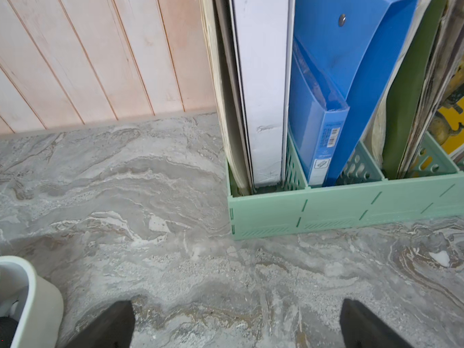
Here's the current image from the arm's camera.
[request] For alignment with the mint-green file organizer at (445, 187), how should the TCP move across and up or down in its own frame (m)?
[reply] 0.224 m to the right and 0.027 m down
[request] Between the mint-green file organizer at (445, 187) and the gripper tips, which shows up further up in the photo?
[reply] the mint-green file organizer at (445, 187)
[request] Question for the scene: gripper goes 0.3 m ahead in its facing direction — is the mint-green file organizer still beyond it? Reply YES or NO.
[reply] NO
